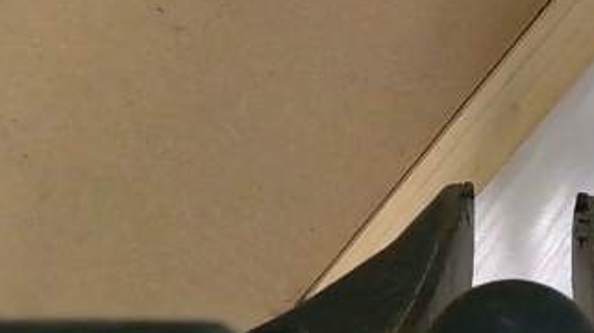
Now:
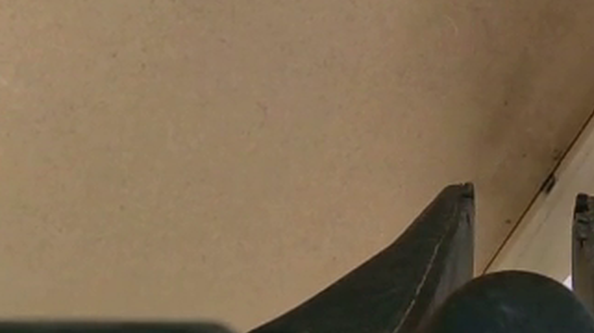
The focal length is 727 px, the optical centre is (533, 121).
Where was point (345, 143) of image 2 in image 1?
[454, 15]
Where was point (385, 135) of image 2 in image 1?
[494, 7]
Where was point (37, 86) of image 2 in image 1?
out of view
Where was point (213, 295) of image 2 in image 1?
[319, 176]
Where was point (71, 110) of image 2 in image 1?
out of view
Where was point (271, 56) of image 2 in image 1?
out of view
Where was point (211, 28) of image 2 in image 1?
out of view
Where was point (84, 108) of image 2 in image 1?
out of view
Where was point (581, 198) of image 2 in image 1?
on the gripper
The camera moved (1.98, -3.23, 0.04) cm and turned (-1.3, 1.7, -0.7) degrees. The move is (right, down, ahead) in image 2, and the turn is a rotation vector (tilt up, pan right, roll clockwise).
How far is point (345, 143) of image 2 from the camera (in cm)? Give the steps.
In image 1: (454, 15)
Lens distortion: small
Corrected for the turn = (454, 15) rotated by (1.3, -1.7, 0.7) degrees = (433, -3)
Shift in y = -3 - 143 = -146 px
Pixels from centre = -3 - 121 = -124 px
Depth = (focal length · move down - pixels from centre · move ahead) / shift = (727 · (-3.23) - (-124) · 0.04) / (-146) = (-2348.21 - (-4.96)) / (-146) = -2343.25 / (-146) = 16.0 cm
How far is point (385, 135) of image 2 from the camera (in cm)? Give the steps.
In image 1: (494, 7)
Lens distortion: small
Corrected for the turn = (494, 7) rotated by (1.3, -1.7, 0.7) degrees = (474, -11)
Shift in y = -11 - 135 = -146 px
Pixels from centre = -11 - 121 = -132 px
Depth = (focal length · move down - pixels from centre · move ahead) / shift = (727 · (-3.23) - (-132) · 0.04) / (-146) = (-2348.21 - (-5.28)) / (-146) = -2342.93 / (-146) = 16.0 cm
